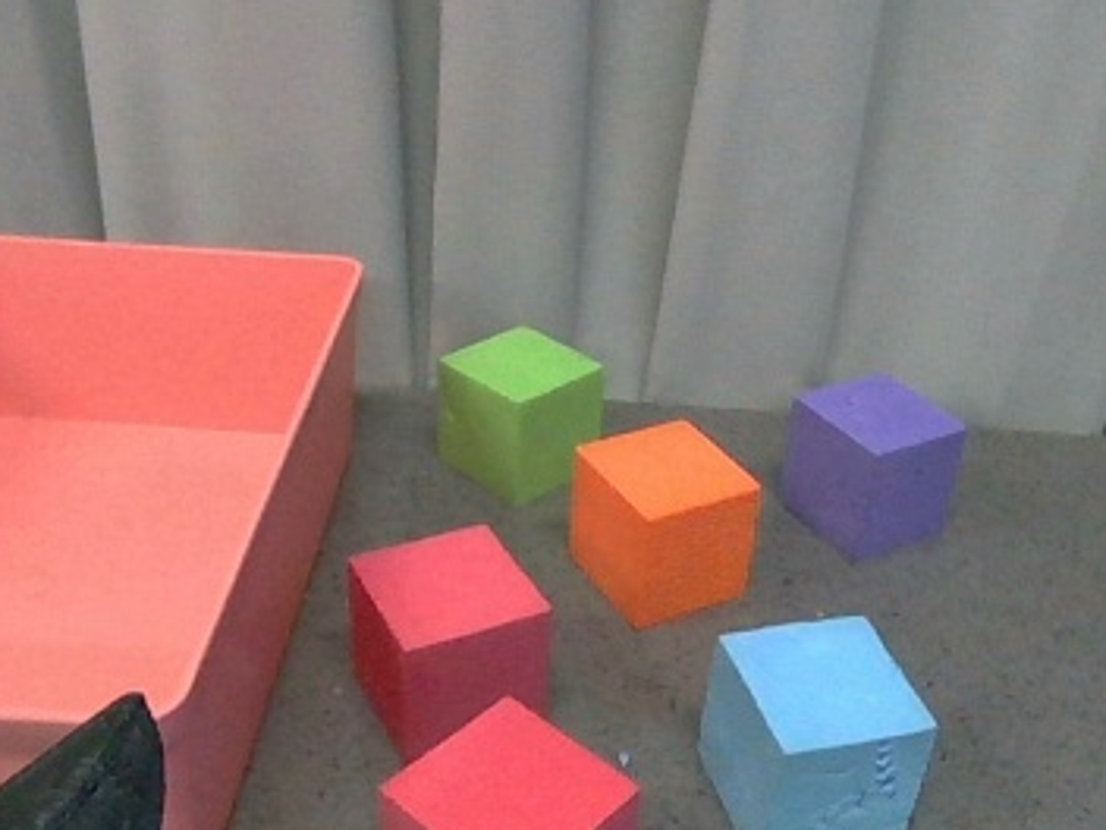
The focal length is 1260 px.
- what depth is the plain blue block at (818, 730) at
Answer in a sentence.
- The estimated depth of the plain blue block at (818, 730) from the camera is 42.1 cm.
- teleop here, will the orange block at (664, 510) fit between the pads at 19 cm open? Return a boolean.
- true
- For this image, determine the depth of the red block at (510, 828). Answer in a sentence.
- The z-distance from the camera to the red block at (510, 828) is 37.9 cm.
